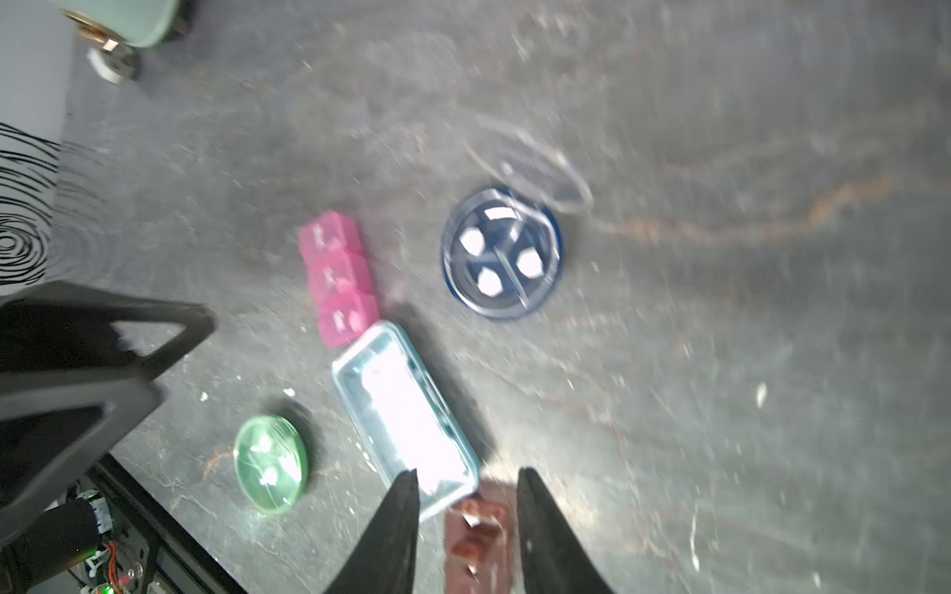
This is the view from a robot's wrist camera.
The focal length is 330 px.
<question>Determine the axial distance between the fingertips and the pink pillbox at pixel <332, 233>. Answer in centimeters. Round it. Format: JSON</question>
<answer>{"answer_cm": 17}</answer>
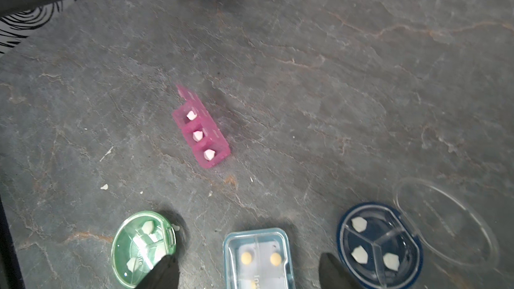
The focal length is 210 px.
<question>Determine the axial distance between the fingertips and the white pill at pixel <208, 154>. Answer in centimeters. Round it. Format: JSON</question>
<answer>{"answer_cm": 17}</answer>
